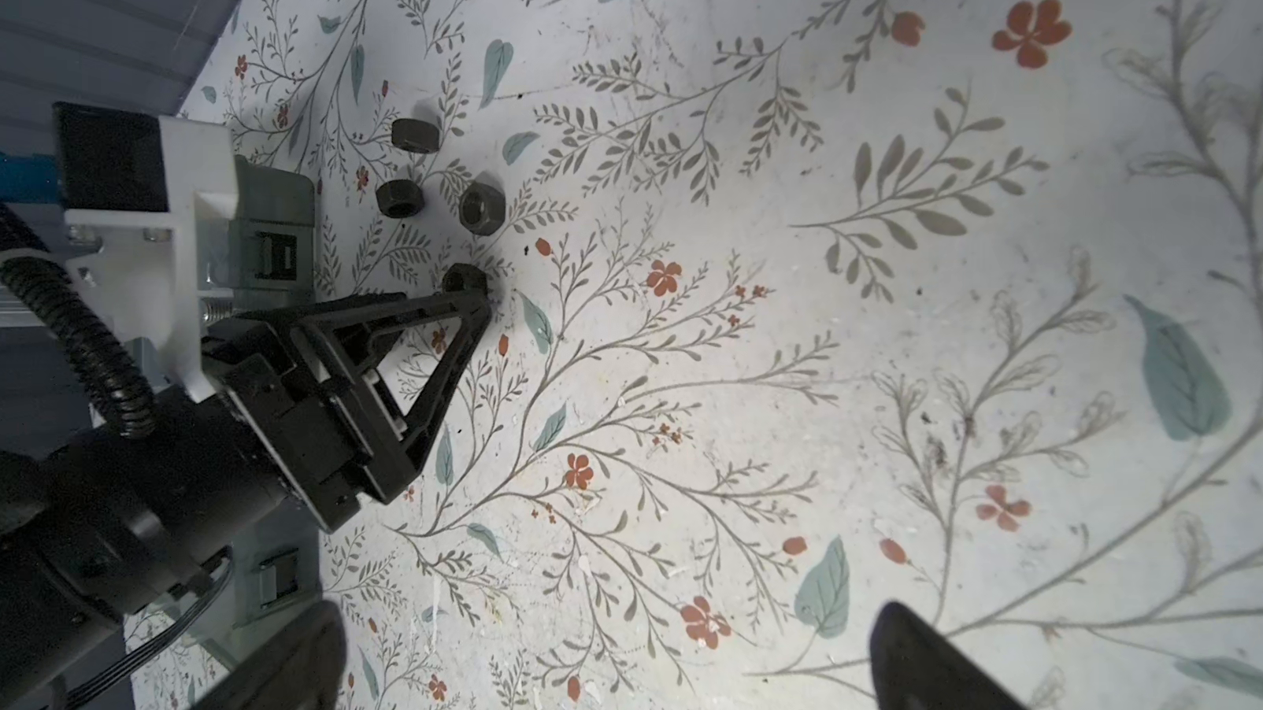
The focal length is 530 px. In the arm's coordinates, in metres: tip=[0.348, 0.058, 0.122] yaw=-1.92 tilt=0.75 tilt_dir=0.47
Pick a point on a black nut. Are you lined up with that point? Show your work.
Black nut: pixel (481, 207)
Where the gripper would land if lowered vertically: (781, 483)
Error right in the picture ≈ -0.144 m
Error up in the picture ≈ 0.109 m
Picture right, in the arm's axes = (cos(yaw), sin(yaw)) = (cos(-1.92), sin(-1.92)) = (-0.342, -0.940)
Picture up, in the arm's axes = (-sin(yaw), cos(yaw)) = (0.940, -0.342)
Move = error right × picture right + error up × picture up = -0.144 × (-0.342, -0.940) + 0.109 × (0.940, -0.342) = (0.152, 0.098) m
Goal = tip + move = (0.348, 0.058) + (0.152, 0.098) = (0.500, 0.156) m
Distance to move = √(0.152² + 0.098²) = 0.181 m
Lined up (within 0.02 m)? 0.181 ≥ 0.02, so no
